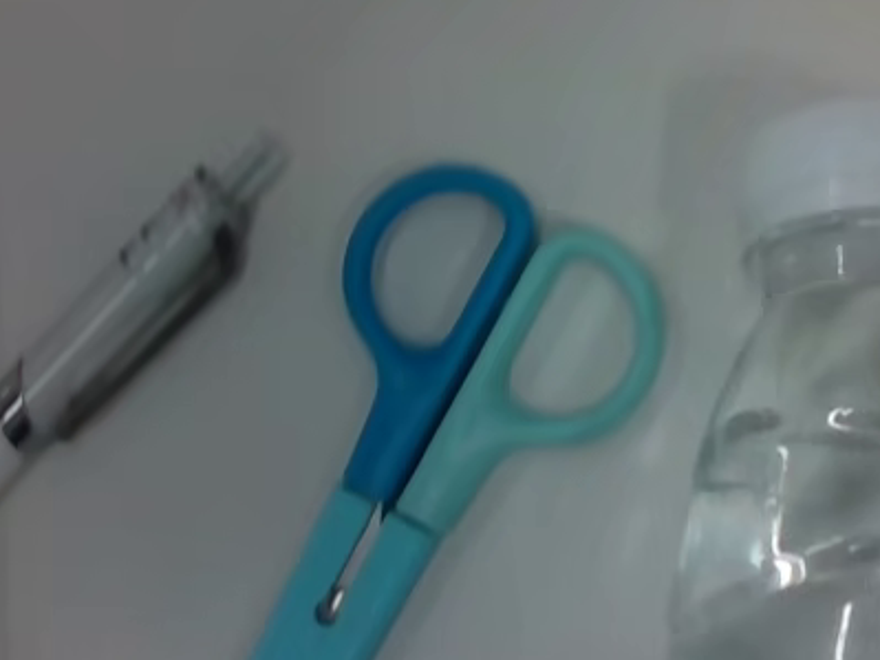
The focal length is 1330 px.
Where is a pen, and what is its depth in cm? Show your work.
Location: (181, 259)
Endpoints: (42, 335), (107, 401)
Apparent span = sqrt((107 - 42)^2 + (401 - 335)^2) = 93 px
Physical span ≈ 1.5 cm
Distance from the camera = focal length * physical span / apparent span = 1330 * 1.5 / 93 = 21.5 cm
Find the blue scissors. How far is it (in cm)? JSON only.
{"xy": [446, 420], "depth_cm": 21.4}
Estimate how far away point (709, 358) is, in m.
0.213
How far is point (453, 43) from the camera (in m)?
0.222
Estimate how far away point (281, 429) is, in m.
0.220
